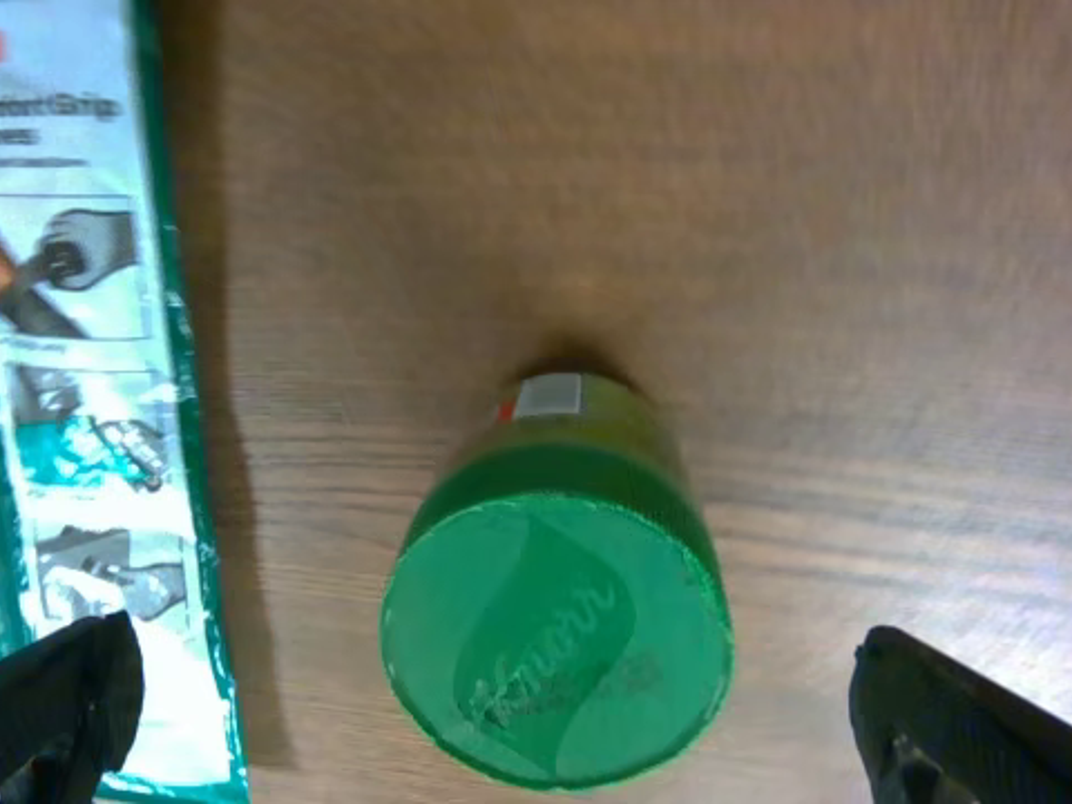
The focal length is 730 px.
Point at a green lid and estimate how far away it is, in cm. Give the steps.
Pixel: (557, 633)
Endpoints: (382, 652), (721, 580)
Span in pixels = sqrt((721 - 382)^2 + (652 - 580)^2) = 347 px
Actual span ≈ 6.4 cm
Depth = focal length * actual span / span in pixels = 730 * 6.4 / 347 = 13.5 cm
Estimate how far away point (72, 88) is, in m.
0.186
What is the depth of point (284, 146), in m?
0.197
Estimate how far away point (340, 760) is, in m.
0.255
